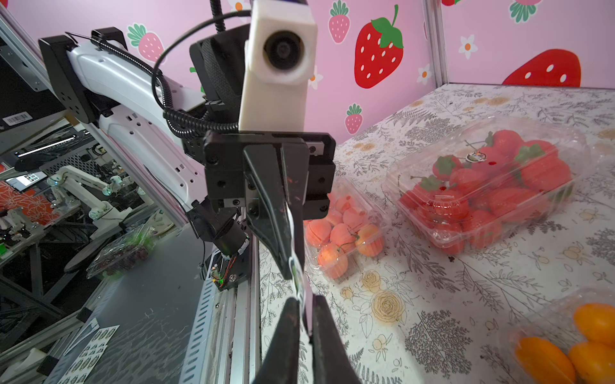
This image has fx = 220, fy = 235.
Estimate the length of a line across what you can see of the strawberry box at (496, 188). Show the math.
Physical span ≈ 17.2 cm
Edge pixels: (464, 127), (518, 229)
Apparent span = √((518 − 464)² + (229 − 127)²) = 115 px
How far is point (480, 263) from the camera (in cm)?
26.5
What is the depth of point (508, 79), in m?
0.57
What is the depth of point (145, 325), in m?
0.45
